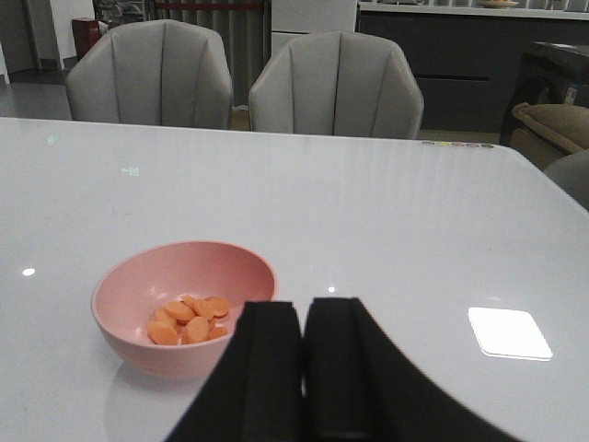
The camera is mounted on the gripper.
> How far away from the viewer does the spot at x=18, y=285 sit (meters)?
The spot at x=18, y=285 sits about 0.433 m away.
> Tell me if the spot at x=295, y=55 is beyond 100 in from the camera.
No.
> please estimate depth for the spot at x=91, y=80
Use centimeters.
That's 130.7 cm.
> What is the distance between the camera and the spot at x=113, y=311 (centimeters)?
Looks like 34.8 cm.
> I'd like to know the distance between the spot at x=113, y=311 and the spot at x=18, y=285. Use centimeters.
I'd say 14.9 cm.
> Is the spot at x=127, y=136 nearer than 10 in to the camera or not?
No.
